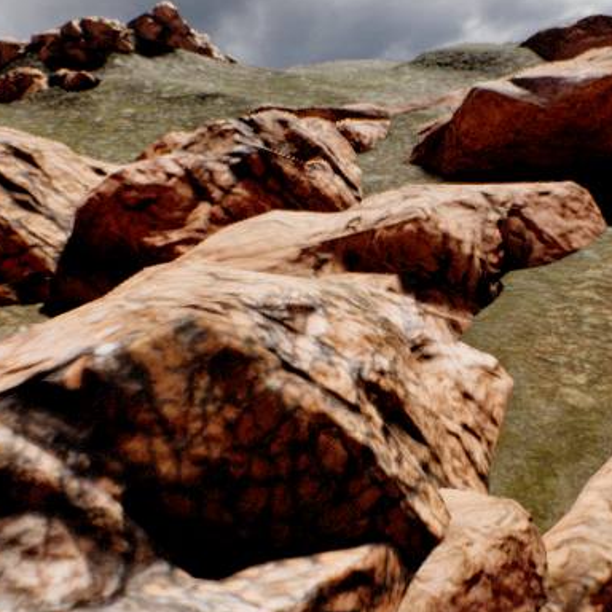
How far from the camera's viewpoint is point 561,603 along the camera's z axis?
764 centimetres

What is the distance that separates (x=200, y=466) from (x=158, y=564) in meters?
1.36

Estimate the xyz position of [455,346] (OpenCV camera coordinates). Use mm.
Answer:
(4829, 1316, 15803)

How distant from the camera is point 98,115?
58722mm

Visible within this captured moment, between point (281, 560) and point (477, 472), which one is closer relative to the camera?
point (281, 560)

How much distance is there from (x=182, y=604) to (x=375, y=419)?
13.6 ft

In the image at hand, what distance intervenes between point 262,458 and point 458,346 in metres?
9.75

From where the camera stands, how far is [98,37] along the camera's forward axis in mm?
72400

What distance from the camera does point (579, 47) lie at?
65246 mm

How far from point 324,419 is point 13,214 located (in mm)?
23876

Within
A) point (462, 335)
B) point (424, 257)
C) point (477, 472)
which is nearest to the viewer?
point (477, 472)

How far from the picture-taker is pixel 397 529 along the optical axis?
780 cm

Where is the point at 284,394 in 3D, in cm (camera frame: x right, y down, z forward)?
(-30, 145, 839)

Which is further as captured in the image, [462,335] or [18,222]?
[18,222]

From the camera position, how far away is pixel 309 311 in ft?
34.2

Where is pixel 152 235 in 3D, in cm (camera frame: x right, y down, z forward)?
(-696, -327, 2545)

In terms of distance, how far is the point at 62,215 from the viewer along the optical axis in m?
28.5

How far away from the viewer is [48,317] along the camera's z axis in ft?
76.6

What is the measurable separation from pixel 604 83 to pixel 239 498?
3081 centimetres

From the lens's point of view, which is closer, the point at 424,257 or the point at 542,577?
the point at 542,577

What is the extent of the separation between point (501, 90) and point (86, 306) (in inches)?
1150

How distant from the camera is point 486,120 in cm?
3165

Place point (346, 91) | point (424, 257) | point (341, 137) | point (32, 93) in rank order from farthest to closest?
point (32, 93), point (346, 91), point (341, 137), point (424, 257)
